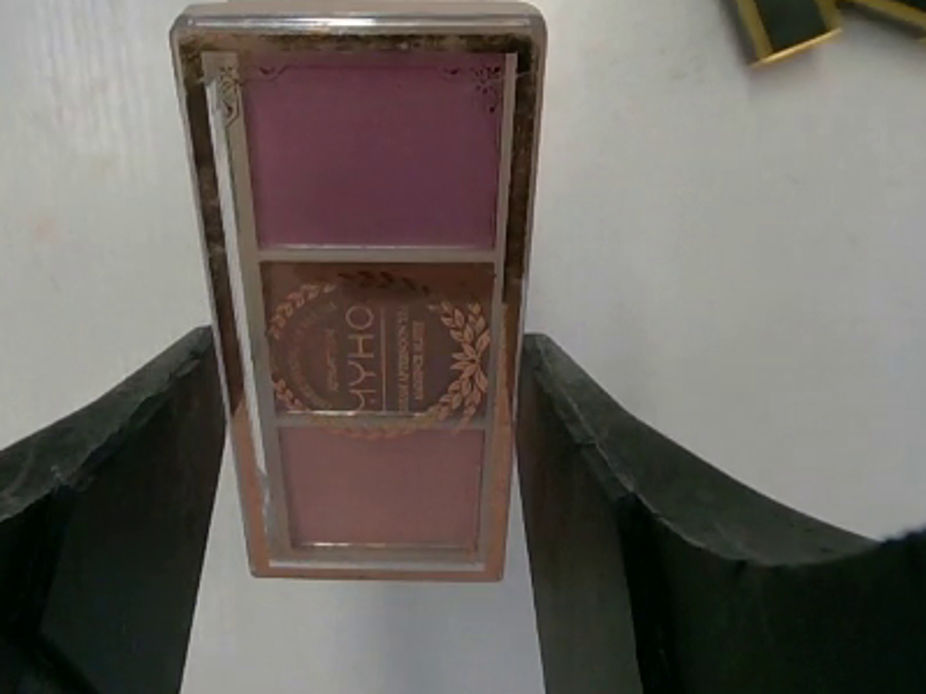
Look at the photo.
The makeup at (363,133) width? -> Something like 0.050m.
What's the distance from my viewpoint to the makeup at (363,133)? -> The camera is 0.132m from the makeup at (363,133).
